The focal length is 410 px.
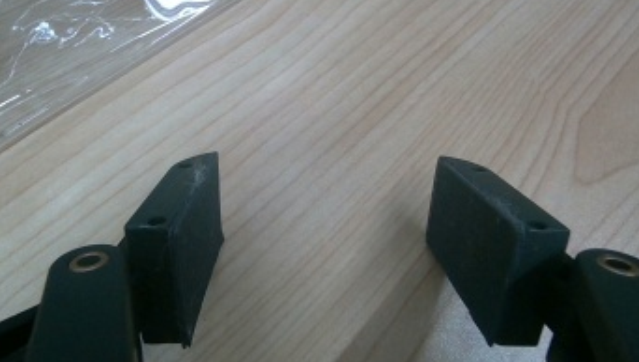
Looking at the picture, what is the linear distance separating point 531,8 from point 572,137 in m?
0.06

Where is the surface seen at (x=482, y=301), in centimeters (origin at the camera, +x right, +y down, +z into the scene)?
(2.9, 2.1, 7.5)

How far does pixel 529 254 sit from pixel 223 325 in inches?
2.68

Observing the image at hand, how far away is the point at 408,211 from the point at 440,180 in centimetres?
2.6

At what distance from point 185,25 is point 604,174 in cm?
14.3

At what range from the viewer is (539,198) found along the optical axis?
0.12 metres

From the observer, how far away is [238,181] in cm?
11.5

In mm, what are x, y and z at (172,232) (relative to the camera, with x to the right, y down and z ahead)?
(-25, 9, 66)

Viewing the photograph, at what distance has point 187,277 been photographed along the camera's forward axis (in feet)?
0.24

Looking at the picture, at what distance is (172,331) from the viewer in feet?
0.23

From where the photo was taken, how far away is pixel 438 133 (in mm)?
127

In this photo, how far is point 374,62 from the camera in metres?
0.14

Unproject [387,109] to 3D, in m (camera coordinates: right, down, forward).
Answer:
(0.021, -0.023, 0.130)

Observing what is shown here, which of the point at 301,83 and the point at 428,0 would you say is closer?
the point at 301,83

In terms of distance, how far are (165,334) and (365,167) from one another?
0.07 metres

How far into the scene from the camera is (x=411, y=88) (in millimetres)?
135

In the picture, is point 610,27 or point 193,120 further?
point 610,27

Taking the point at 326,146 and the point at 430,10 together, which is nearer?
the point at 326,146

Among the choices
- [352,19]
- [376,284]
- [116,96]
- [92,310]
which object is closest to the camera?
[92,310]

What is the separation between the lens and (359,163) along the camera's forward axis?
12.0cm

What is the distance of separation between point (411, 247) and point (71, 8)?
14.5 centimetres

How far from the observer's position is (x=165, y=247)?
6.6 centimetres

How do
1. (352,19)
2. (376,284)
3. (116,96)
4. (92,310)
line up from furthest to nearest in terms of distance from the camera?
1. (352,19)
2. (116,96)
3. (376,284)
4. (92,310)
